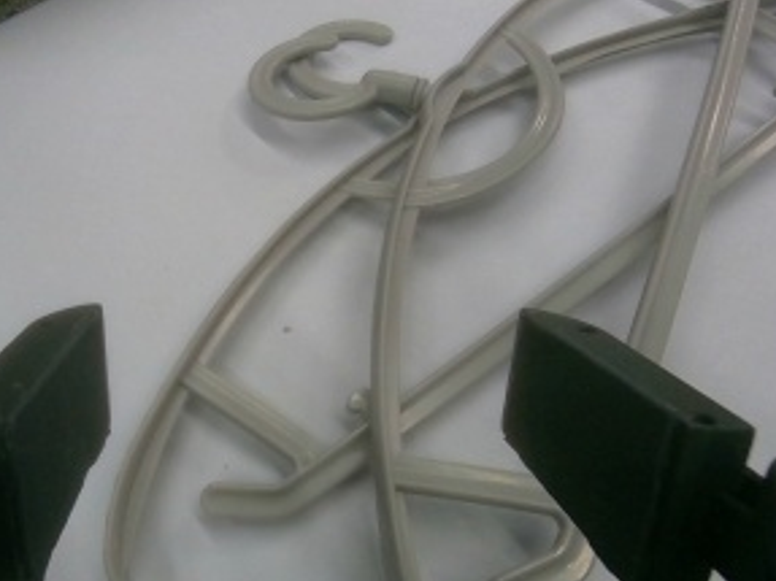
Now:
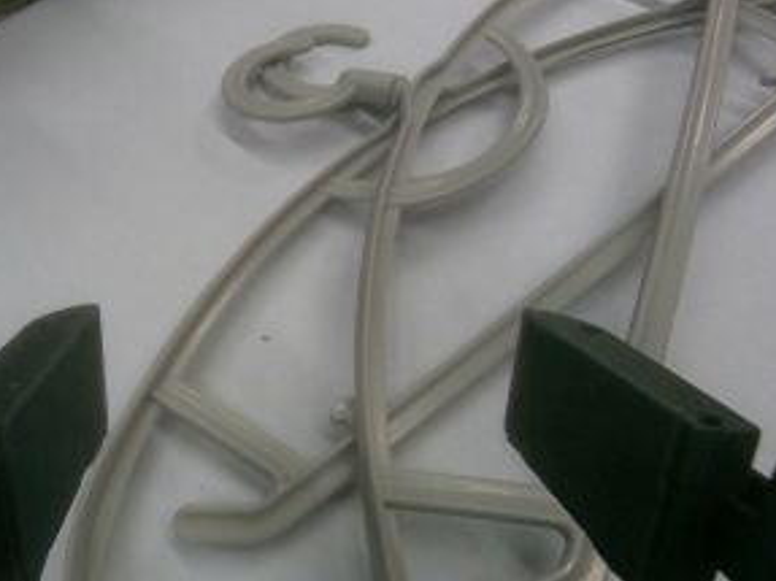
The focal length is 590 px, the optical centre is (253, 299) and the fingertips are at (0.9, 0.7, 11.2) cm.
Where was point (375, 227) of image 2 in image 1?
[394, 227]
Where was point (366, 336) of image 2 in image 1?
[383, 331]
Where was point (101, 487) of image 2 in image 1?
[136, 464]
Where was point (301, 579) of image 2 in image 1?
[317, 553]
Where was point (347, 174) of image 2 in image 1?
[368, 173]
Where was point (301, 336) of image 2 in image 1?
[321, 329]
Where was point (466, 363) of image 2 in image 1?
[477, 358]
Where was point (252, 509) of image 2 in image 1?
[273, 488]
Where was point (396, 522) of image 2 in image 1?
[405, 505]
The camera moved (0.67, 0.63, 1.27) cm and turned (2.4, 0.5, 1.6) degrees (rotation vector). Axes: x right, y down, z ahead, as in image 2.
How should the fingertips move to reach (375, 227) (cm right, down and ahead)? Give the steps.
Same point in image 1: (394, 227)
Lens distortion: small
Corrected for the turn = (394, 227) rotated by (-2.4, -0.5, -1.6) degrees = (386, 248)
Shift in y = 248 - 227 = 21 px
Pixels from centre = 248 - 299 = -51 px
Depth = (focal length * move down - pixels from centre * move ahead) / shift = (590 * 0.63 - (-51) * 1.27) / 21 = (371.7 - (-64.77)) / 21 = 436.47 / 21 = 20.8 cm
Right of the camera = (x - centre x) * depth / focal length = (375 - 253) * 20.8 / 590 = 4.3 cm
Down from the camera = (y - centre y) * depth / focal length = (227 - 299) * 20.8 / 590 = -2.5 cm
From the fingertips = (right, down, depth) - fingertips = (4.3, -2.5, 20.8) - (0.9, 0.7, 11.2) = (3.4, -3.2, 9.6) cm
Between the fingers? no
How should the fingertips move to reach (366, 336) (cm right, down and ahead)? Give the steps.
Same point in image 1: (383, 331)
Lens distortion: small
Corrected for the turn = (383, 331) rotated by (-2.4, -0.5, -1.6) degrees = (379, 352)
Shift in y = 352 - 336 = 16 px
Pixels from centre = 352 - 299 = 53 px
Depth = (focal length * move down - pixels from centre * move ahead) / shift = (590 * 0.63 - 53 * 1.27) / 16 = (371.7 - 67.31) / 16 = 304.39 / 16 = 19.0 cm
Right of the camera = (x - centre x) * depth / focal length = (366 - 253) * 19.0 / 590 = 3.6 cm
Down from the camera = (y - centre y) * depth / focal length = (336 - 299) * 19.0 / 590 = 1.2 cm
From the fingertips = (right, down, depth) - fingertips = (3.6, 1.2, 19.0) - (0.9, 0.7, 11.2) = (2.7, 0.5, 7.8) cm
Between the fingers? no
